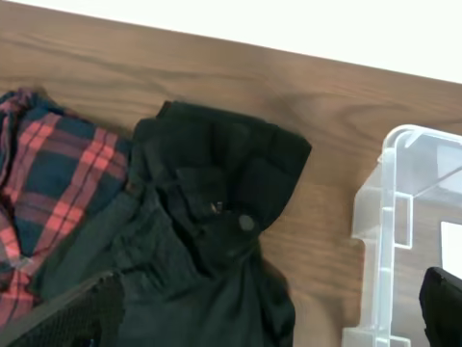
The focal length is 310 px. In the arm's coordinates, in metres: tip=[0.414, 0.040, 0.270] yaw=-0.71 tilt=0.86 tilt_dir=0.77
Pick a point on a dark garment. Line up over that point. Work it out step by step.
Dark garment: at (218, 164)
Where the gripper would land: (238, 299)
Gap right in the image ≈ -0.029 m
Gap up in the image ≈ 0.140 m
Image right, in the arm's axes = (cos(yaw), sin(yaw)) = (cos(-0.71), sin(-0.71)) = (0.758, -0.652)
Image up, in the arm's axes = (-sin(yaw), cos(yaw)) = (0.652, 0.758)
Move = gap right × image right + gap up × image up = -0.029 × (0.758, -0.652) + 0.140 × (0.652, 0.758) = (0.069, 0.125) m
New position = tip + move = (0.414, 0.040) + (0.069, 0.125) = (0.483, 0.165) m
Length of the move = √(0.069² + 0.125²) = 0.143 m
Lined up before moving (within 0.02 m)? 0.143 ≥ 0.02, so no
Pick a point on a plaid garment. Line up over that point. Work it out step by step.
Plaid garment: at (42, 169)
Where the gripper would land: (238, 299)
Gap right in the image ≈ -0.223 m
Gap up in the image ≈ 0.131 m
Image right, in the arm's axes = (cos(yaw), sin(yaw)) = (cos(-0.71), sin(-0.71)) = (0.758, -0.652)
Image up, in the arm's axes = (-sin(yaw), cos(yaw)) = (0.652, 0.758)
Move = gap right × image right + gap up × image up = -0.223 × (0.758, -0.652) + 0.131 × (0.652, 0.758) = (-0.084, 0.245) m
New position = tip + move = (0.414, 0.040) + (-0.084, 0.245) = (0.330, 0.285) m
Length of the move = √((-0.084)² + 0.245²) = 0.259 m
Lined up before moving (within 0.02 m)? 0.259 ≥ 0.02, so no
